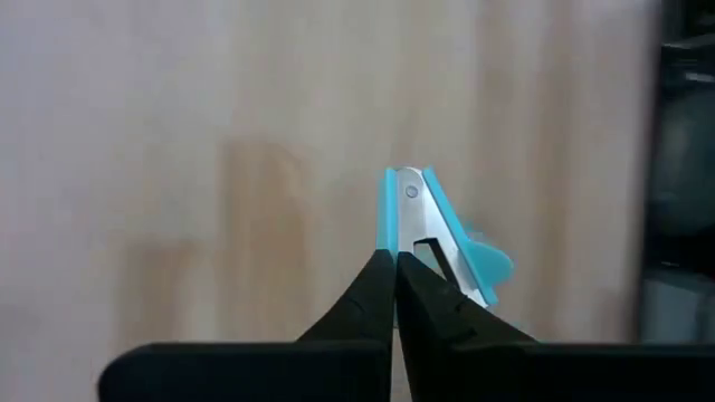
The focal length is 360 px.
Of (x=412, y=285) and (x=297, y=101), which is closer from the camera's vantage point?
(x=412, y=285)

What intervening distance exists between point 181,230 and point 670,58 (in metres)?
0.373

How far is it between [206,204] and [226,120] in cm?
4.5

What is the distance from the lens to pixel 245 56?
0.191m

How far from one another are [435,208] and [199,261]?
12.4 cm

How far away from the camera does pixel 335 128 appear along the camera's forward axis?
20.7cm

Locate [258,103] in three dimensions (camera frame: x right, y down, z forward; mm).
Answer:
(-54, -54, 193)

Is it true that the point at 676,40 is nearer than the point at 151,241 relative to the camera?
No

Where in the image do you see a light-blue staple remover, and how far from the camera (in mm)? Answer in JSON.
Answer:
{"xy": [434, 223], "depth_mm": 135}

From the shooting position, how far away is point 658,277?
0.297 meters

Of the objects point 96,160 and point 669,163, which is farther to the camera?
point 669,163

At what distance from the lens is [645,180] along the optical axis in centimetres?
28.8

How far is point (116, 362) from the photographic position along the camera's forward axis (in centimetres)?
3.5

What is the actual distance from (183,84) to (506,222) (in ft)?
0.696

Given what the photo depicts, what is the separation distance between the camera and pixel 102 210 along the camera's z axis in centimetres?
17.1

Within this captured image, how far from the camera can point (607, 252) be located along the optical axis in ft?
0.909

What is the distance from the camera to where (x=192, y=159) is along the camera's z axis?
18.3 cm

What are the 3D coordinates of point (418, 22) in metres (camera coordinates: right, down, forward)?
(0.036, -0.113, 0.224)
